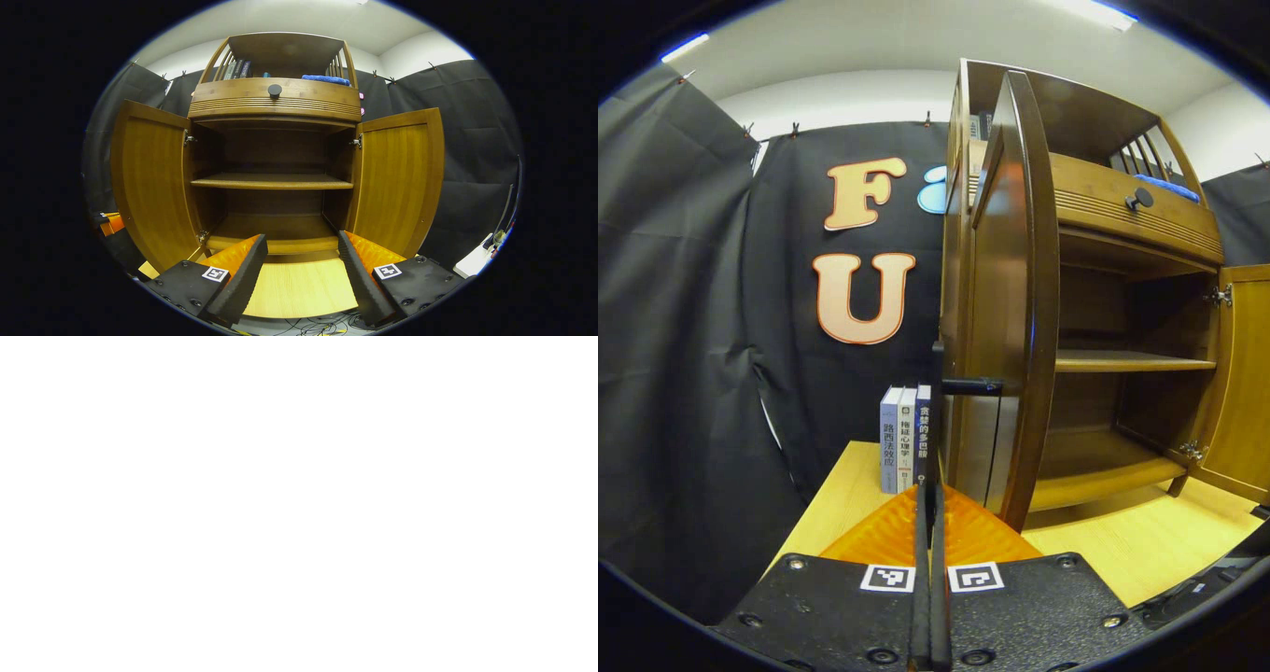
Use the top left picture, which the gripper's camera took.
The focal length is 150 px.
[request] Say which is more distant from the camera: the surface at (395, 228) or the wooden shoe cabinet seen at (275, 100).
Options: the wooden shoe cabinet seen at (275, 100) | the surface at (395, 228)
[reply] the wooden shoe cabinet seen at (275, 100)
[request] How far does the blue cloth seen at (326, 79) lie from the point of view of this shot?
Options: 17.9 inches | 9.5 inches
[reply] 17.9 inches
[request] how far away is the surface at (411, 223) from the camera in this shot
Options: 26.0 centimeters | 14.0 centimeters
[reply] 26.0 centimeters
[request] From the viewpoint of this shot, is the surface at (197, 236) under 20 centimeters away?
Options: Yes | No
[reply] No
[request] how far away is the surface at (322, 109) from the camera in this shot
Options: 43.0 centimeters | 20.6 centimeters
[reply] 43.0 centimeters
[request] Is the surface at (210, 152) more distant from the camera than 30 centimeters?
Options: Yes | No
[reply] Yes
